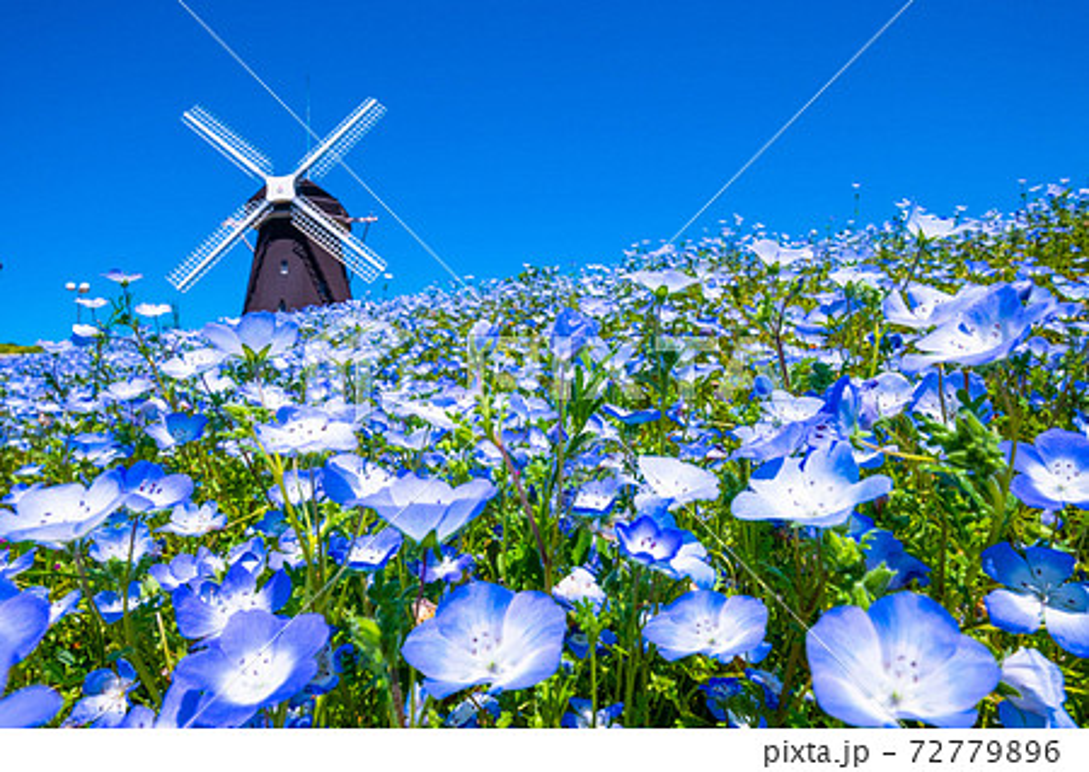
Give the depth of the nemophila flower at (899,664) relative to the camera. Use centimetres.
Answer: 11.8 centimetres.
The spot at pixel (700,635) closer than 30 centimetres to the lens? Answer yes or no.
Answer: Yes.
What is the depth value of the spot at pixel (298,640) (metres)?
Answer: 0.122 metres.
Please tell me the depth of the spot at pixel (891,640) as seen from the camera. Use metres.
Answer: 0.119 metres.
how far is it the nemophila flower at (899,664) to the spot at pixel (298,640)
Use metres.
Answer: 0.090 metres.
